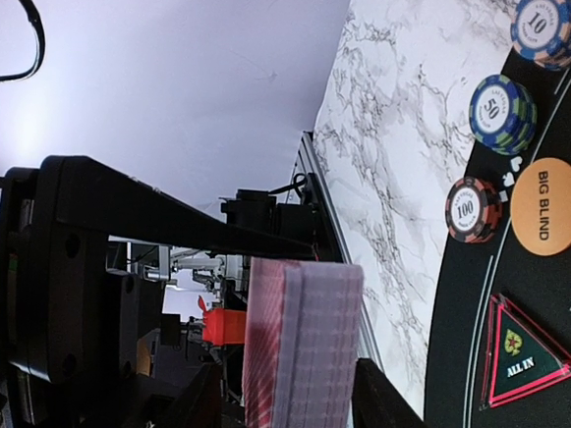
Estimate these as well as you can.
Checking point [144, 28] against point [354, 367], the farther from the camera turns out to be point [144, 28].
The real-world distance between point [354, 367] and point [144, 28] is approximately 58.7 centimeters.
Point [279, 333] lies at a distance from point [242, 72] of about 57.0 centimeters.
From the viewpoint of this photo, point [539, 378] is 12.1 centimeters away.
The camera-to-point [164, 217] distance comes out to 9.2 centimeters.
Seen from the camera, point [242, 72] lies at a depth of 55.7 centimeters.
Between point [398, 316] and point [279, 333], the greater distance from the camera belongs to point [398, 316].
